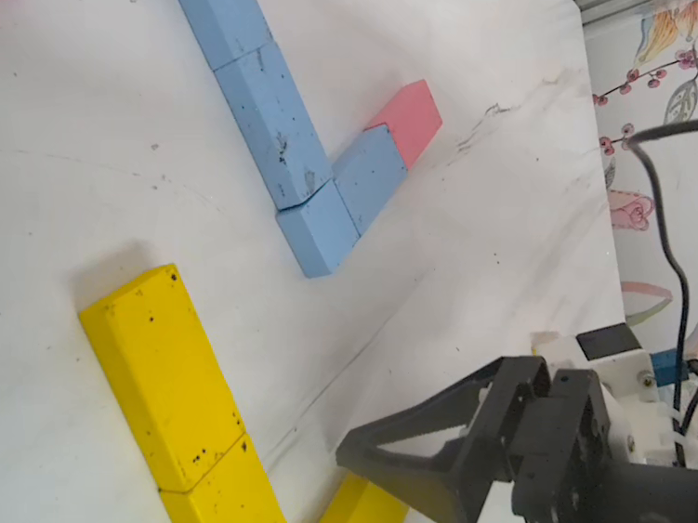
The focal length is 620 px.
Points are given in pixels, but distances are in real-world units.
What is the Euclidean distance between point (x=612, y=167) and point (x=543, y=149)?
around 280mm
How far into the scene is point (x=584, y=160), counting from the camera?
around 652mm
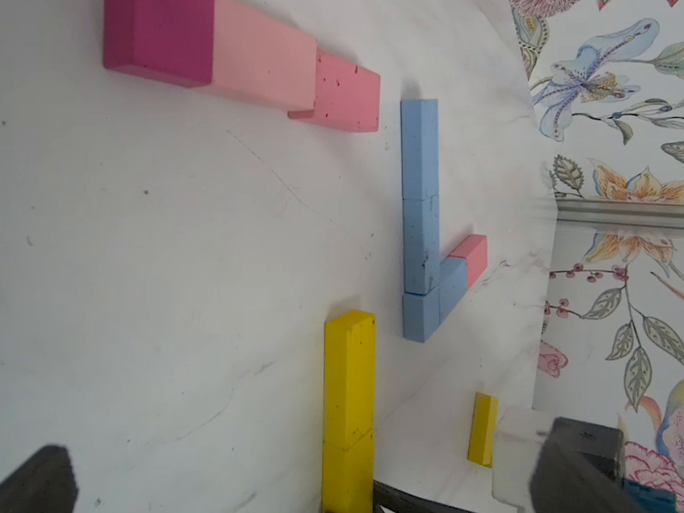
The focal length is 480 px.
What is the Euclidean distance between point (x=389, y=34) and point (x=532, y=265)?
around 498mm
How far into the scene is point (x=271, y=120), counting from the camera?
around 202mm
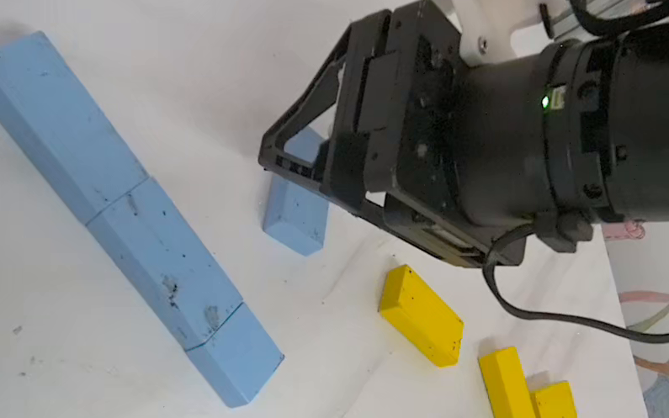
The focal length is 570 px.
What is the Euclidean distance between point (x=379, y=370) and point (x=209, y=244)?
around 117mm
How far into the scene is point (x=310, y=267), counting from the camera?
around 295mm
